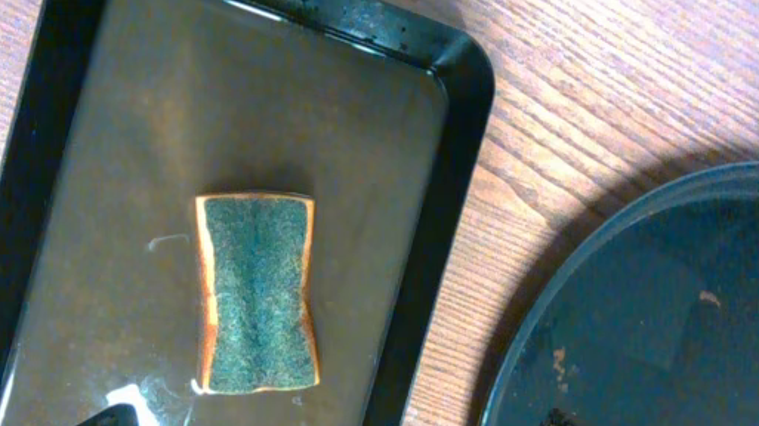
Measure the width of the sponge from the image. Report lengths in centimetres. Leave out the unit.
5.0
How long would the sponge be if I held it up to a ruler? Report lengths in centimetres. Leave out the unit.
9.4
how far away is the sponge from the camera in this shot
Report lengths in centimetres. Leave out the unit.
22.3
